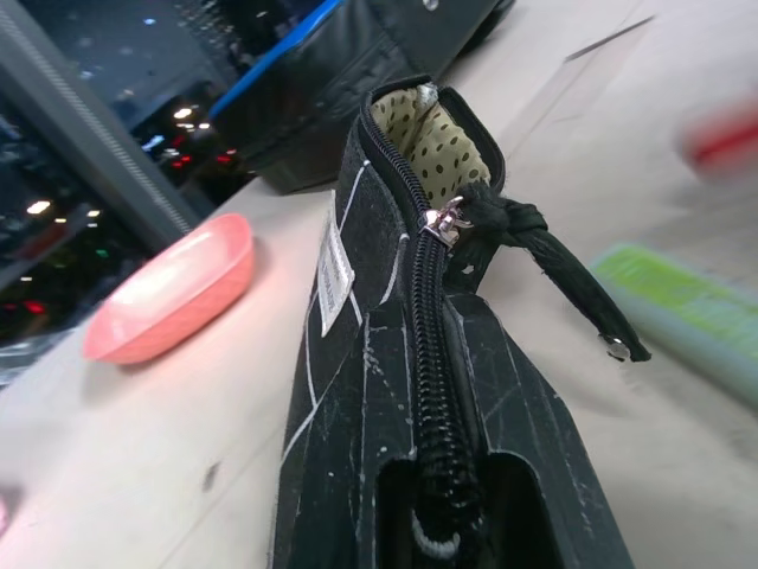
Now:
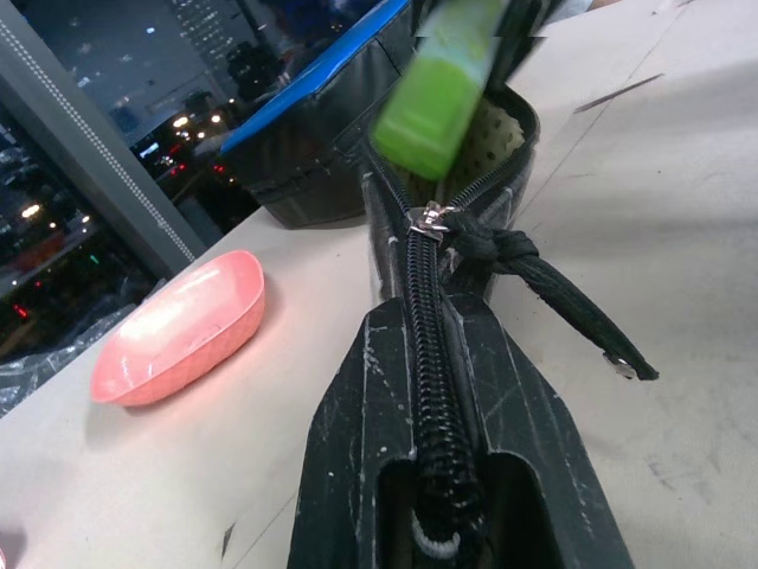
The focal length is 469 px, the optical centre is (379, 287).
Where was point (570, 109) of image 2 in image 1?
[560, 59]
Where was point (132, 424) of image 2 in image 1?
[126, 383]
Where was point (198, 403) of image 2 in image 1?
[188, 358]
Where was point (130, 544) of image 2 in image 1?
[118, 486]
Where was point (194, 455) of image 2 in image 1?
[182, 404]
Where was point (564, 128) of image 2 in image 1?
[553, 77]
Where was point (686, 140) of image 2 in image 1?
[673, 72]
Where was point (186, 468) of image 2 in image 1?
[174, 416]
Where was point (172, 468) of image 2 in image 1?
[160, 417]
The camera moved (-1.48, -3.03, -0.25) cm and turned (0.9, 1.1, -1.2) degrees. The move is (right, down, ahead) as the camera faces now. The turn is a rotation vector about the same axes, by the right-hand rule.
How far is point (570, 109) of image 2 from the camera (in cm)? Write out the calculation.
In image 1: (560, 59)
Lens distortion: small
With the camera's turn undone = (560, 59) rotated by (-0.9, -1.1, 1.2) degrees = (553, 73)
Parallax in y = 73 − 109 = -36 px
Pixels from centre = 73 − 287 = -214 px
Depth = (focal length × move down − pixels from centre × move ahead) ÷ parallax = (469 × (-3.03) − (-214) × (-0.25)) ÷ (-36) = (-1421.07 − 53.5) ÷ (-36) = -1474.57 ÷ (-36) = 41.0 cm
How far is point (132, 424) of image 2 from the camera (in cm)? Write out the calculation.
In image 1: (126, 383)
Lens distortion: small
With the camera's turn undone = (126, 383) rotated by (-0.9, -1.1, 1.2) degrees = (111, 386)
Parallax in y = 386 − 424 = -38 px
Pixels from centre = 386 − 287 = 99 px
Depth = (focal length × move down − pixels from centre × move ahead) ÷ parallax = (469 × (-3.03) − 99 × (-0.25)) ÷ (-38) = (-1421.07 − (-24.75)) ÷ (-38) = -1396.32 ÷ (-38) = 36.7 cm
